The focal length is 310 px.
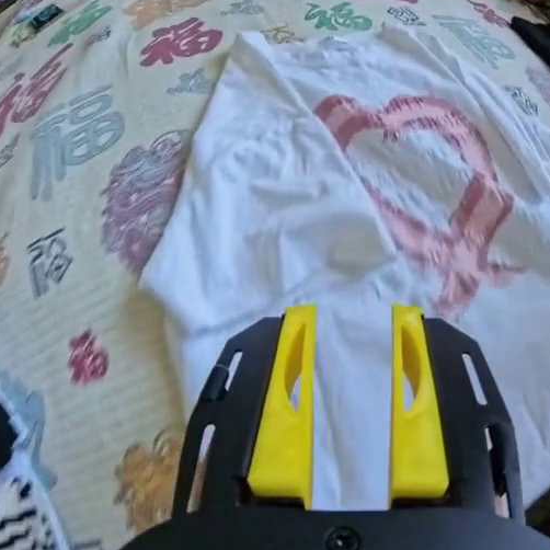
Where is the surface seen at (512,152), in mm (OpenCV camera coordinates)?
(280, -161, 286)

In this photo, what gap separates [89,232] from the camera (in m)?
0.277

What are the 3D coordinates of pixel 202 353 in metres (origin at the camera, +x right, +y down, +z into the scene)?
(-0.062, 0.063, 0.249)

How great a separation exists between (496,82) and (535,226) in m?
0.256

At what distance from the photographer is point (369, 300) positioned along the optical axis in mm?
254

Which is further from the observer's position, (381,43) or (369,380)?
(381,43)

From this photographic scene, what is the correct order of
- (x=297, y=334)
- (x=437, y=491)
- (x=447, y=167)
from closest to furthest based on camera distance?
(x=437, y=491) < (x=297, y=334) < (x=447, y=167)

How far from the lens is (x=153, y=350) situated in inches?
10.26

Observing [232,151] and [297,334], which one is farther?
[232,151]

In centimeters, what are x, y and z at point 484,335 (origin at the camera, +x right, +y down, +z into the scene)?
(19.3, 5.6, 23.7)

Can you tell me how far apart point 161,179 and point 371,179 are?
0.670 ft

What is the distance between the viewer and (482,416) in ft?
0.199

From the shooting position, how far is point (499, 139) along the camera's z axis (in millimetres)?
291

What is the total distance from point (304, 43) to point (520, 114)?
0.319 metres

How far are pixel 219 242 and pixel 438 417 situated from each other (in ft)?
0.772

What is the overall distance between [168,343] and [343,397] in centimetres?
15.5

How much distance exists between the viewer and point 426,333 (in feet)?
0.298

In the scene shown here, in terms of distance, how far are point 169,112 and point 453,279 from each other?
34.6 cm

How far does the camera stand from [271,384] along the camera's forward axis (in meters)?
0.085

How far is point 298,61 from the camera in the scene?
0.328 metres

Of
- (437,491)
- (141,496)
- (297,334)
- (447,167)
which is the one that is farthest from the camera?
(447,167)

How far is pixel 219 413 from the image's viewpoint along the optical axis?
0.079 meters
